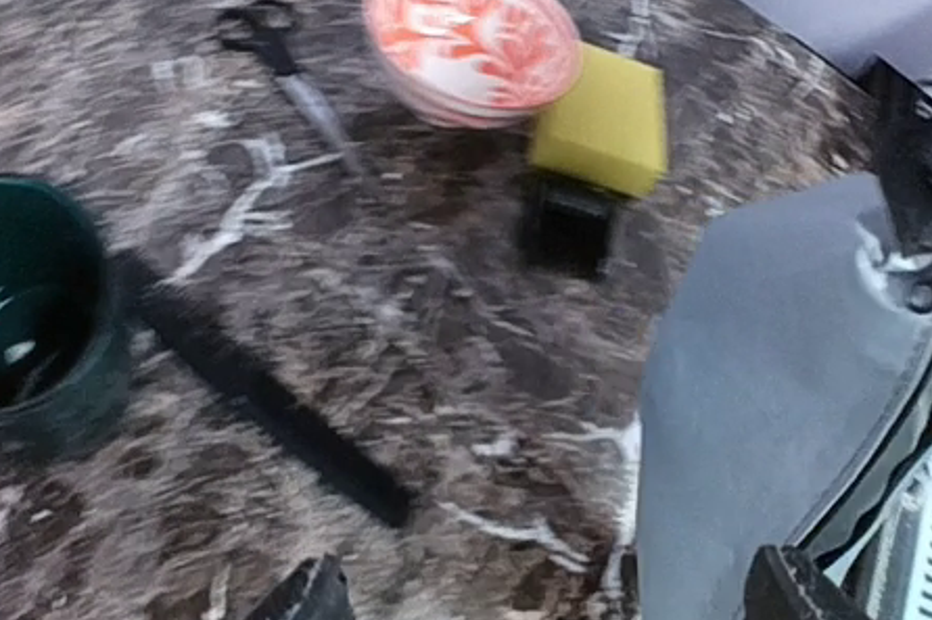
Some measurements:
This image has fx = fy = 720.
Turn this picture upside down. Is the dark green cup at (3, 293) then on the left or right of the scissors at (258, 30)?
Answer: Right
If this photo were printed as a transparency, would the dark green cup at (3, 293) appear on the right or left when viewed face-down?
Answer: Right
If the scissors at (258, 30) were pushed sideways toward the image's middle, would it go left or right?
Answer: Right
